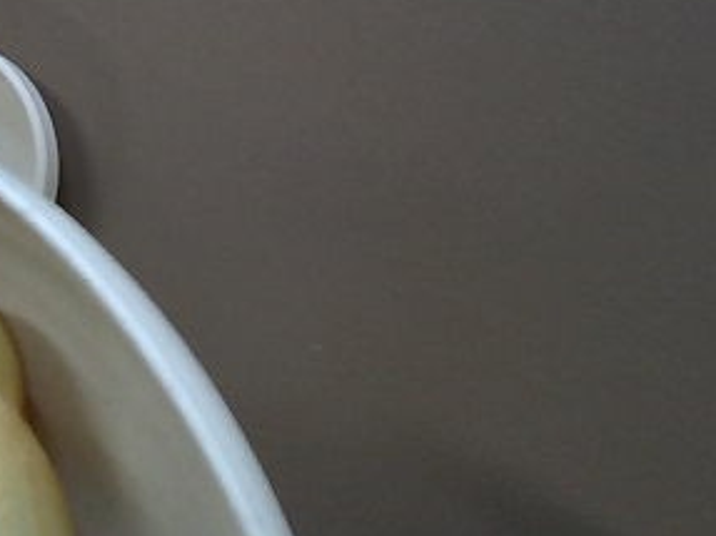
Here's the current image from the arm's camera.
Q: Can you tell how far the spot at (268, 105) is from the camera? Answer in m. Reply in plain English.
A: From where the picture was taken, the spot at (268, 105) is about 0.291 metres away.
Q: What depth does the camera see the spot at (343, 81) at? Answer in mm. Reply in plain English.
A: The distance from the camera to the spot at (343, 81) is 283 millimetres.
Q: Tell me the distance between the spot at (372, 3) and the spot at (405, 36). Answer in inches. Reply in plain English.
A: The distance separating the spot at (372, 3) and the spot at (405, 36) is roughly 0.5 inches.
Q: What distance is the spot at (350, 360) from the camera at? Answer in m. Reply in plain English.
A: The estimated depth of the spot at (350, 360) from the camera is 0.288 metres.
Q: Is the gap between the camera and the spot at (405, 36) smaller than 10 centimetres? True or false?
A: False.
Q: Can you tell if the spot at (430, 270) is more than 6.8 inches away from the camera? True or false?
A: True.
